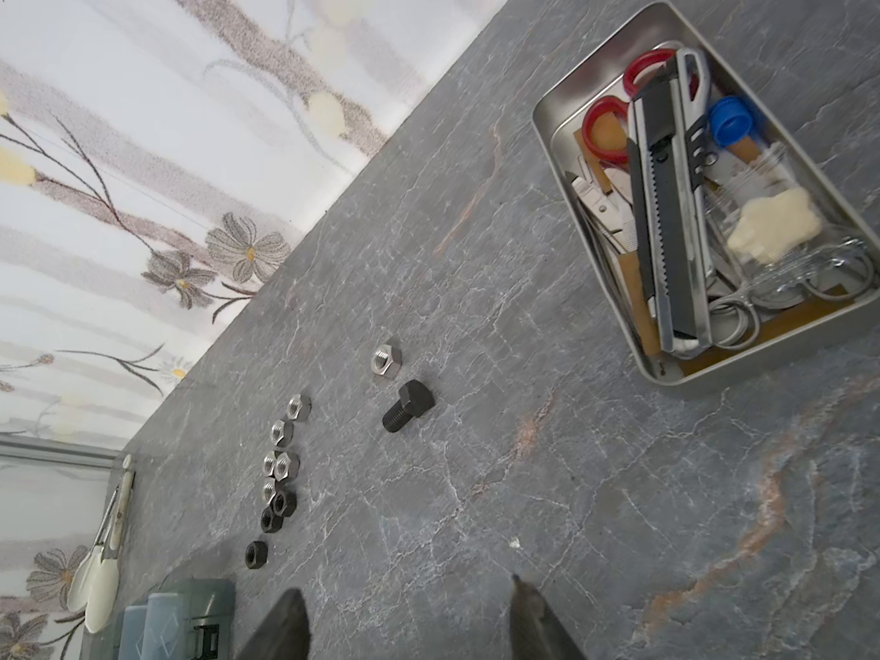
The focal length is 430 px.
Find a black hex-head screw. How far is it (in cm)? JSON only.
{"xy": [413, 404], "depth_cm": 30.3}
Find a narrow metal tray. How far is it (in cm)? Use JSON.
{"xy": [657, 27], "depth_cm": 24.9}
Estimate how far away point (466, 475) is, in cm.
28.0
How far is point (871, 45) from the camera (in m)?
0.192
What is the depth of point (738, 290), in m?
0.192
